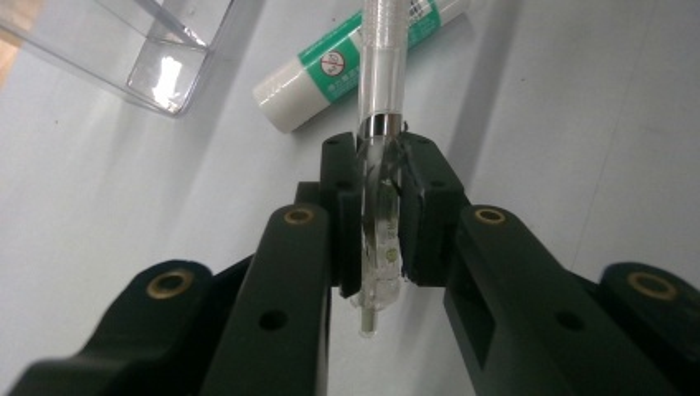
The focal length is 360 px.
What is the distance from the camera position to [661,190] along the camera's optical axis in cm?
12.0

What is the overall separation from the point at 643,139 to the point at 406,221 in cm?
9.6

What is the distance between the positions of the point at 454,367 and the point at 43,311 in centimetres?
23.1

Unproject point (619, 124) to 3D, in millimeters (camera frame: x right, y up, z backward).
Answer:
(97, 27, -128)

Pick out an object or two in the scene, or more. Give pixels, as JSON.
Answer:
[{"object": "clear pen", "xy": [380, 124]}, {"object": "green label", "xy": [355, 63]}]

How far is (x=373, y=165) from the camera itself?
0.104 meters

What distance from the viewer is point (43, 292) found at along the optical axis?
0.211 meters

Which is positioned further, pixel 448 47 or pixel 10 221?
pixel 10 221

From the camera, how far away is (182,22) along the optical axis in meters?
0.217

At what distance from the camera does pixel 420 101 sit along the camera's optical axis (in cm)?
15.5

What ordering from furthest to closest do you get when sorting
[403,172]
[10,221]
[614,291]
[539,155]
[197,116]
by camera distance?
[10,221] > [197,116] > [539,155] > [403,172] > [614,291]

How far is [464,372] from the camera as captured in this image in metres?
0.128

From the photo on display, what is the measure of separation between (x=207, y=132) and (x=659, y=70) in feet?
0.652

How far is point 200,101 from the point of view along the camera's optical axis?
0.652ft

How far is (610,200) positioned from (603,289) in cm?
7.6

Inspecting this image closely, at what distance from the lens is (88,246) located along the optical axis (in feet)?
0.677

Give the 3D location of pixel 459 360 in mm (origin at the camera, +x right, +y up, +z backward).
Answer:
(40, -59, -129)

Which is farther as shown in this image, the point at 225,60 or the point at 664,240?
the point at 225,60
